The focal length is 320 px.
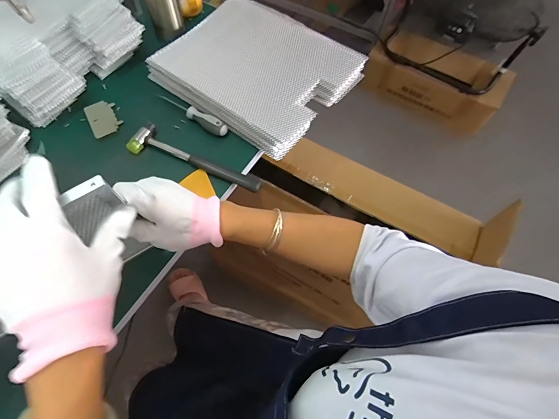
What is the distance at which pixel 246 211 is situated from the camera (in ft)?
1.253

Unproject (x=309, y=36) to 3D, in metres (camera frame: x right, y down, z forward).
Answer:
(0.056, -0.344, 0.651)

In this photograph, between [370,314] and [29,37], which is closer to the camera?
[370,314]

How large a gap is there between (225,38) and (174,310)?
0.592m

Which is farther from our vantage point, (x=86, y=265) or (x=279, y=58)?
(x=279, y=58)

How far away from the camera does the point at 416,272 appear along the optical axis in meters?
0.328

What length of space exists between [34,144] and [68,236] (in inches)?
18.69

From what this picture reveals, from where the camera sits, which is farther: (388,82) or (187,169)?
(388,82)

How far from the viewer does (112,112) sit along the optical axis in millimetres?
590

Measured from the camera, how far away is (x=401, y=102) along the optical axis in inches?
63.20

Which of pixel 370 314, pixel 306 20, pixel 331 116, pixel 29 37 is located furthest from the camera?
pixel 331 116

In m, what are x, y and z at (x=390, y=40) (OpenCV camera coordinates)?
(0.546, -0.849, 1.693)

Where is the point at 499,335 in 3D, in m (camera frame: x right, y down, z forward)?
(0.140, 0.081, 0.224)

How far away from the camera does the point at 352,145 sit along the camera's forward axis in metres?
2.103

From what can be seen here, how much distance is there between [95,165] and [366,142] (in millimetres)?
1756

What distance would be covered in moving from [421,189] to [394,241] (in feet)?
6.513

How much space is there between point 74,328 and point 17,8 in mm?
315

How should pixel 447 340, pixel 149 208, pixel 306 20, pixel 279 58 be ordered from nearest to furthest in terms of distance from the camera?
pixel 447 340 < pixel 149 208 < pixel 279 58 < pixel 306 20

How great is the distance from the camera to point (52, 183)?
0.226 metres

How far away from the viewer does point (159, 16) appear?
650 mm

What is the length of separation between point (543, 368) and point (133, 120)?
62.9 cm

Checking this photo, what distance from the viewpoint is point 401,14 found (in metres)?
1.526

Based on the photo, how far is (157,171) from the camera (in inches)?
21.68
